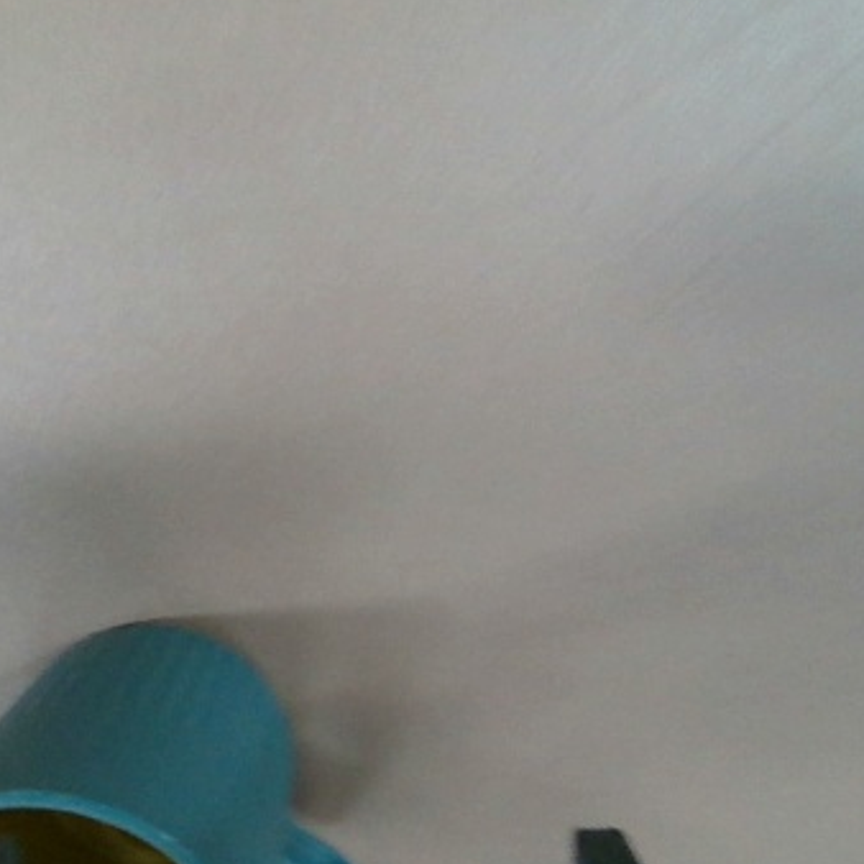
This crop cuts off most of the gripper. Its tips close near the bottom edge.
Does the ray from the fingers go within 2 centimeters of the cup at (139, 770)? (yes/no)
Answer:
no
How far is the cup at (139, 770) beyond where the jaws currently end, along the gripper axis, in cm?
Answer:
approx. 3.3 centimeters
